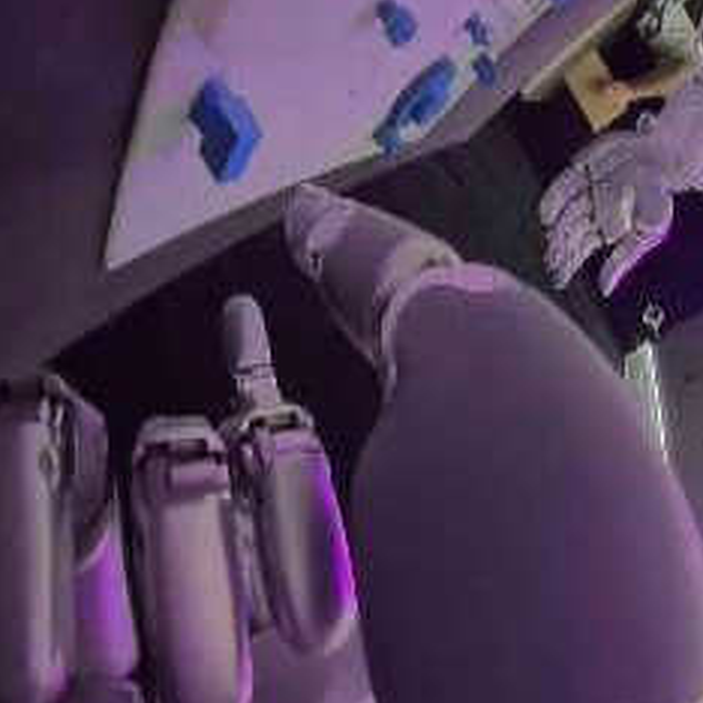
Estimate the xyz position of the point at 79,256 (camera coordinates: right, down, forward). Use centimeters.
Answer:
(-12.3, -3.5, 15.9)

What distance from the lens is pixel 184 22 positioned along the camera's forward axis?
0.332 feet

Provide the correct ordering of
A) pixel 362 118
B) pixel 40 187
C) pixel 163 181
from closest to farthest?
pixel 40 187 < pixel 163 181 < pixel 362 118

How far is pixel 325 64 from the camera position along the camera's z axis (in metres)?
0.18

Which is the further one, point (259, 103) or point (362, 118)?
point (362, 118)

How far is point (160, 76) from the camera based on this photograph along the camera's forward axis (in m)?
0.11

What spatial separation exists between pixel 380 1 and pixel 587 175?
0.33 m

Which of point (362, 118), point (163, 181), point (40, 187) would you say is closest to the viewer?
point (40, 187)

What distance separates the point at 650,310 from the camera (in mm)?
2308

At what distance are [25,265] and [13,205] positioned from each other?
3.3cm

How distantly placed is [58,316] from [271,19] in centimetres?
15.8

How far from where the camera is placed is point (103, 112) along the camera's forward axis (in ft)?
0.36

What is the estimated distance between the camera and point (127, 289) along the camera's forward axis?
8.82 inches

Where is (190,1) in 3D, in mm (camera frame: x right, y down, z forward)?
(-45, -80, 94)

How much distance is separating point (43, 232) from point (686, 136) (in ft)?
1.58

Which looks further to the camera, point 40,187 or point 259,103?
point 259,103

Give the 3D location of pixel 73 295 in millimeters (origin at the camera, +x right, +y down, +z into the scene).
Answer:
(-141, -24, 178)

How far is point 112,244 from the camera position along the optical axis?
165mm

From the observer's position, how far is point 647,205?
1.090ft

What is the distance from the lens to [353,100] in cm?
23.3

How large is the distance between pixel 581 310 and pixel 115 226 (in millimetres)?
2277

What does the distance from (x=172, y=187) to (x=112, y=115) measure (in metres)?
0.05
